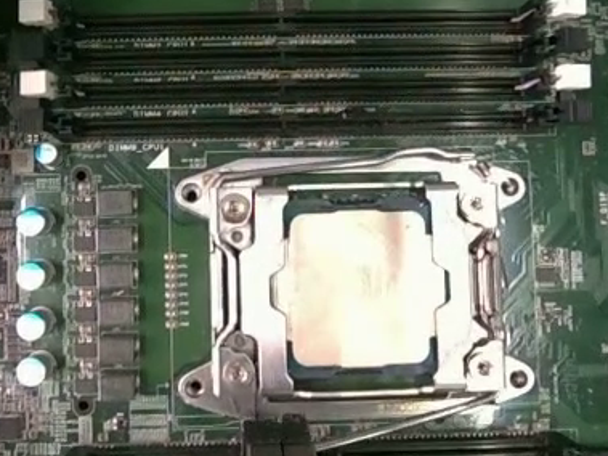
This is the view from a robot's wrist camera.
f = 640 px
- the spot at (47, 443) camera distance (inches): 7.0
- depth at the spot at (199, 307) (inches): 7.2
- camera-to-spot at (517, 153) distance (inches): 7.7
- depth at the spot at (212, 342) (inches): 7.1
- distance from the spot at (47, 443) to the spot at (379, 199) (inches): 4.6
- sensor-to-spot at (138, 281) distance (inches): 7.1
